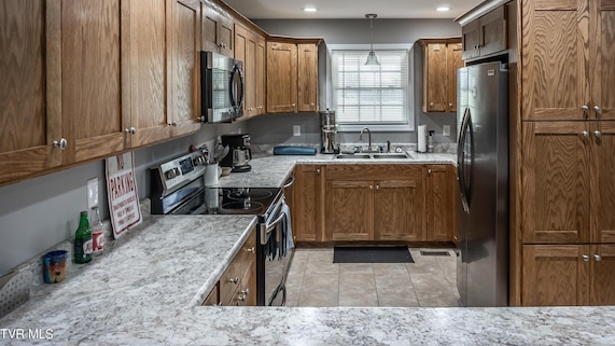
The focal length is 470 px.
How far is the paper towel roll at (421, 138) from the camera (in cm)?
534.8
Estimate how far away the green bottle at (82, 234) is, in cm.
187.4
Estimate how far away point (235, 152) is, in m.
4.34
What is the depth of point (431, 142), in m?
5.45
